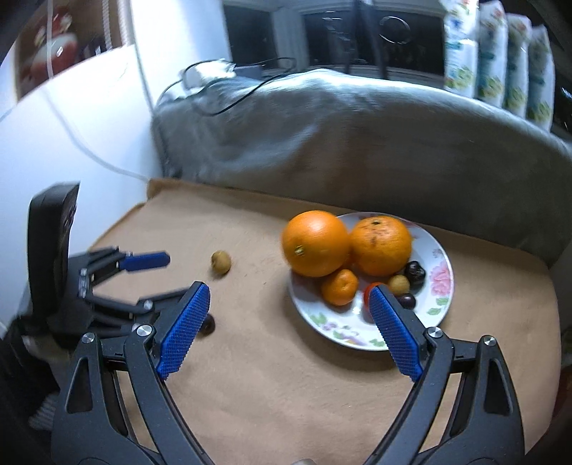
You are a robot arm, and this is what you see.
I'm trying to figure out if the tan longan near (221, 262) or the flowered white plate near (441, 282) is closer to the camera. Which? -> The flowered white plate is nearer the lens.
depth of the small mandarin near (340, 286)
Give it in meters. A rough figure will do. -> It's roughly 0.20 m from the lens.
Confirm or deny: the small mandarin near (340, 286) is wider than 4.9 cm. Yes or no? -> no
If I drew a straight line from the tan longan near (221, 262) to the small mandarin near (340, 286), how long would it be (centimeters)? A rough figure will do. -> About 15 cm apart.
